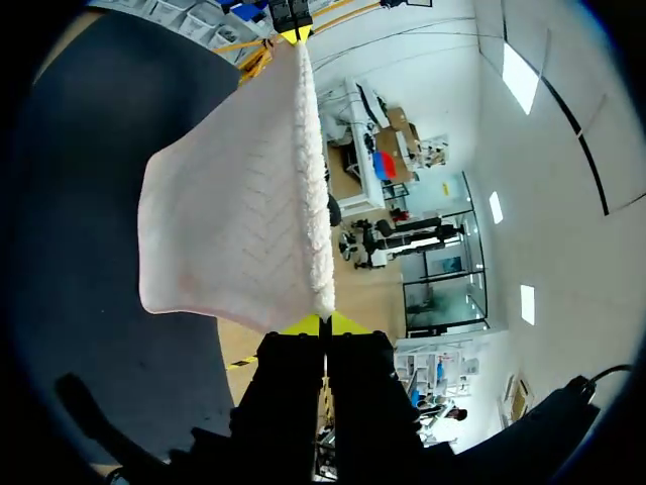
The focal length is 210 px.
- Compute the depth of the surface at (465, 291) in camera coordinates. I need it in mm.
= 3692
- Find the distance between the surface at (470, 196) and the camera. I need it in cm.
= 379.6
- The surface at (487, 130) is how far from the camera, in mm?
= 2360
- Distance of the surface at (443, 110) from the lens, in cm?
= 231.1
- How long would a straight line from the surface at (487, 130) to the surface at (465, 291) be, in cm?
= 314.6
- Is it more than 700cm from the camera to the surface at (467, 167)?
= Nope.
